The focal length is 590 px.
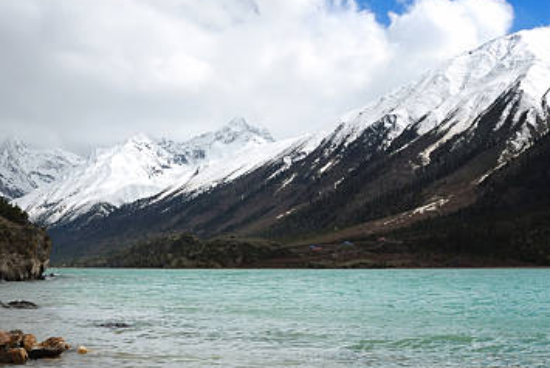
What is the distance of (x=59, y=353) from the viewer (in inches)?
1052

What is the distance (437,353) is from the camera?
27.3 metres

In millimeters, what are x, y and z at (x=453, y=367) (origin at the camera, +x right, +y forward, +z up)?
(7190, 23705, -7454)

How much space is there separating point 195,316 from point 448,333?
21.6 metres

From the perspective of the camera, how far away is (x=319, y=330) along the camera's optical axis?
37.3m

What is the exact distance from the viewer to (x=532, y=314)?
47178 mm

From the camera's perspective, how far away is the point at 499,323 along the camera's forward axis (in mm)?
40327

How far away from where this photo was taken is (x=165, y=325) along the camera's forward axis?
136ft

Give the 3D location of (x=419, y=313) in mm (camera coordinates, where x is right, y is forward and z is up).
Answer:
(11917, 48906, -10808)

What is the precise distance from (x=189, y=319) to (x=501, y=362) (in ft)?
87.8

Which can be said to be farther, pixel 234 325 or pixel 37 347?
pixel 234 325

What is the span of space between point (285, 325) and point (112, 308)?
25224 mm

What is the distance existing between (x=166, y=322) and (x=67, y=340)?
1161 cm

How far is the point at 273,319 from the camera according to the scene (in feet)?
147

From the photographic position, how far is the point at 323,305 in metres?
58.2

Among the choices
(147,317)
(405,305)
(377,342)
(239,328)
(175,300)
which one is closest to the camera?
(377,342)

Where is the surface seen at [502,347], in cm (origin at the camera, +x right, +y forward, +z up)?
(1124, 2920, -813)

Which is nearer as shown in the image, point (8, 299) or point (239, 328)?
point (239, 328)

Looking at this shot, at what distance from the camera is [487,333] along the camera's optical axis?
1378 inches

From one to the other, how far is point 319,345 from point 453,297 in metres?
42.8

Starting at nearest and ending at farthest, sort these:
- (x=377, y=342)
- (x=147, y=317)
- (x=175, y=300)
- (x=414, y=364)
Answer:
(x=414, y=364), (x=377, y=342), (x=147, y=317), (x=175, y=300)

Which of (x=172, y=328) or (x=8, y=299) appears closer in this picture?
(x=172, y=328)

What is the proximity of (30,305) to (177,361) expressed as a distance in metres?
37.9
